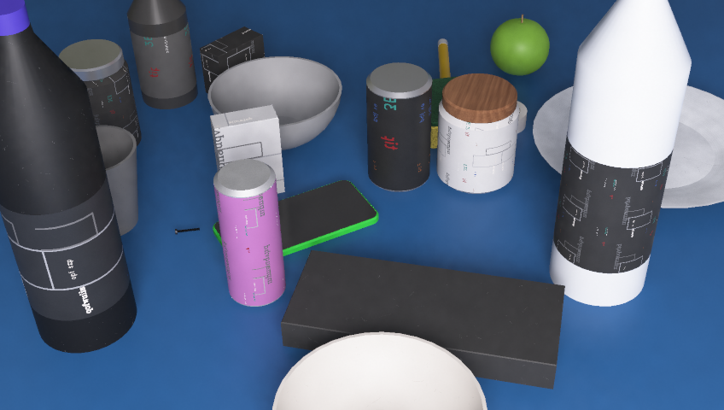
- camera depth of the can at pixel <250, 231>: 32.8 inches
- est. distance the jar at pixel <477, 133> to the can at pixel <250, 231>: 10.4 inches
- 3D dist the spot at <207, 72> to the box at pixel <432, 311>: 18.6 inches
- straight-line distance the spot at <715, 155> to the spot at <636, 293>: 9.8 inches
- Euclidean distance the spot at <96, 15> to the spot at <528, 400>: 33.8 inches
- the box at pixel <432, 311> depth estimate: 33.2 inches
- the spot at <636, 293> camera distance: 35.1 inches
